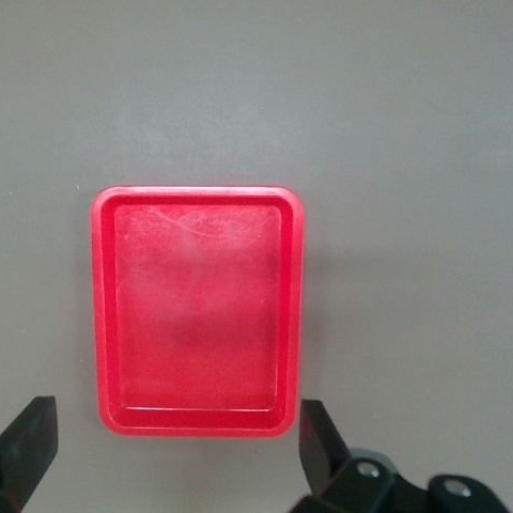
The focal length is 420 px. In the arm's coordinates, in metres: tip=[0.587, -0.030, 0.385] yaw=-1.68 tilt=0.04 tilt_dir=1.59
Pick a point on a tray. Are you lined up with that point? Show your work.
Tray: pixel (199, 264)
Going straight down, the gripper lands at: (209, 267)
Error right in the picture ≈ -0.014 m
Error up in the picture ≈ 0.005 m
Picture right, in the arm's axes = (cos(yaw), sin(yaw)) = (cos(-1.68), sin(-1.68)) = (-0.109, -0.994)
Picture up, in the arm's axes = (-sin(yaw), cos(yaw)) = (0.994, -0.109)
Move = error right × picture right + error up × picture up = -0.014 × (-0.109, -0.994) + 0.005 × (0.994, -0.109) = (0.006, 0.013) m
Target = tip + move = (0.587, -0.030) + (0.006, 0.013) = (0.593, -0.017) m
Length of the move = √(0.006² + 0.013²) = 0.014 m
Lined up (within 0.02 m)? 0.014 < 0.02, so yes
